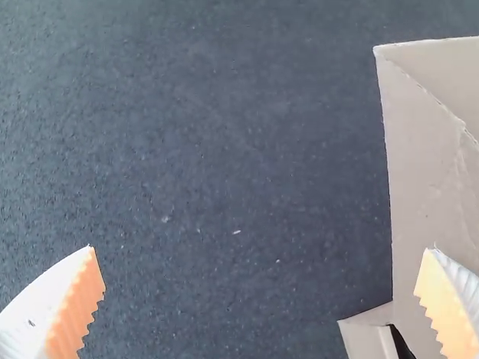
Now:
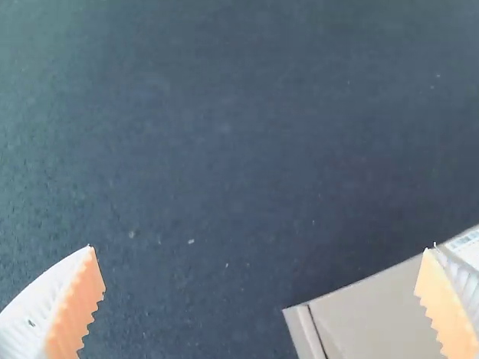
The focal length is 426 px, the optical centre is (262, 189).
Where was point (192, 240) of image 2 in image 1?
[238, 231]
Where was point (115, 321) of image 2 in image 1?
[140, 320]
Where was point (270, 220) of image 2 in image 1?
[327, 210]
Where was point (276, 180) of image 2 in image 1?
[334, 166]
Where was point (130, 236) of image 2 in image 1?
[163, 221]
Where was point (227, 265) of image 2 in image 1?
[278, 261]
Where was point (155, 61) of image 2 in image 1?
[199, 26]
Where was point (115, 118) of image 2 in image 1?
[151, 84]
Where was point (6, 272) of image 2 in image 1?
[9, 253]
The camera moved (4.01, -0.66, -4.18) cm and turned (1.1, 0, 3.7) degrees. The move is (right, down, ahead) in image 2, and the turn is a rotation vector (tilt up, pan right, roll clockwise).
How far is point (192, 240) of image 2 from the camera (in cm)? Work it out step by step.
Match in image 1: (238, 231)
Lens distortion: small
With the camera's turn undone = (238, 231) rotated by (-1.1, 0, -3.7) degrees = (241, 241)
Disparity in x = 241 - 192 = 49 px
Pixels from centre = 241 - 262 = -21 px
Depth = (focal length * move right - pixels from centre * move ahead) / disparity = (426 * 4.01 - (-21) * (-4.18)) / 49 = (1708.26 - 87.78) / 49 = 1620.48 / 49 = 33.1 cm
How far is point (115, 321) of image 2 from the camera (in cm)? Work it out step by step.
Match in image 1: (140, 320)
Lens distortion: too large to triangulate
Estimated depth ~ 30.2 cm
